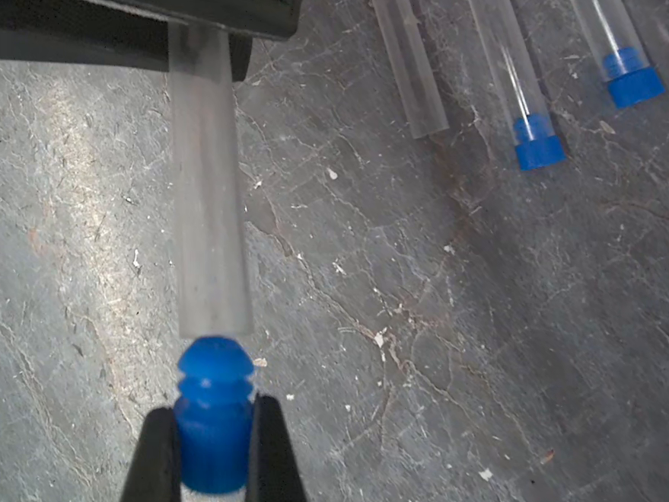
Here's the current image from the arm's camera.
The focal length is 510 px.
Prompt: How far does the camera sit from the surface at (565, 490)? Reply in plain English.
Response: I'd say 10.2 inches.

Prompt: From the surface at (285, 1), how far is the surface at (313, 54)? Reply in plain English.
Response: It comes to 4.9 inches.

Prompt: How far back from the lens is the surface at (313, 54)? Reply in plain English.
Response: The depth is 9.5 inches.

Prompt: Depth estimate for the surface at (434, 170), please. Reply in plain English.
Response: Close to 9.7 inches.

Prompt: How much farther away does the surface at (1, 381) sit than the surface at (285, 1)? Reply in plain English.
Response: About 4.9 inches further away.

